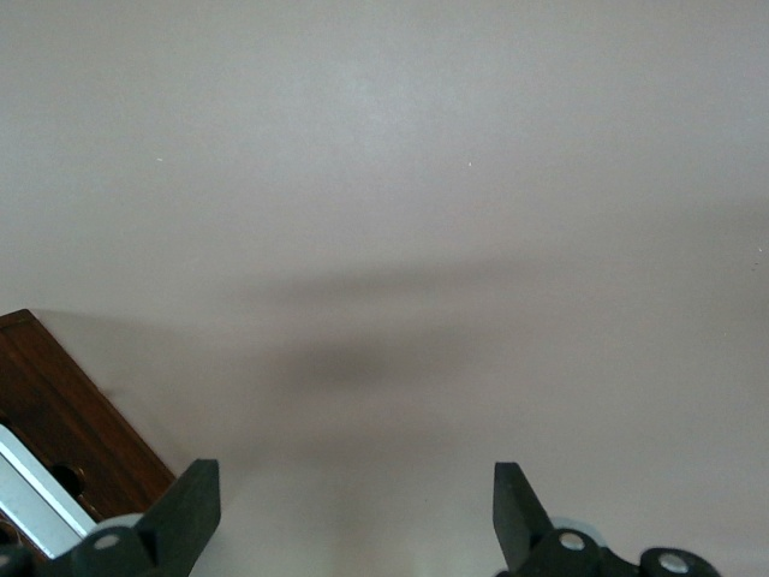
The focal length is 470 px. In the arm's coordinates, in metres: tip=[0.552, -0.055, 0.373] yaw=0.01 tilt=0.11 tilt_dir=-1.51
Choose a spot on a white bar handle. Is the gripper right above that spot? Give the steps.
White bar handle: pixel (36, 500)
Going straight down, the gripper lands at: (372, 253)
Error right in the image ≈ -0.301 m
Error up in the image ≈ -0.189 m
Image right, in the arm's axes = (cos(yaw), sin(yaw)) = (cos(0.01), sin(0.01)) = (1.000, 0.010)
Image up, in the arm's axes = (-sin(yaw), cos(yaw)) = (-0.010, 1.000)
Move = error right * image right + error up * image up = -0.301 * (1.000, 0.010) + (-0.189) * (-0.010, 1.000) = (-0.299, -0.192) m
Goal = tip + move = (0.552, -0.055) + (-0.299, -0.192) = (0.253, -0.247) m
Distance to move = sqrt((-0.299)^2 + (-0.192)^2) = 0.355 m
Lined up (within 0.02 m)? 0.355 >= 0.02, so no
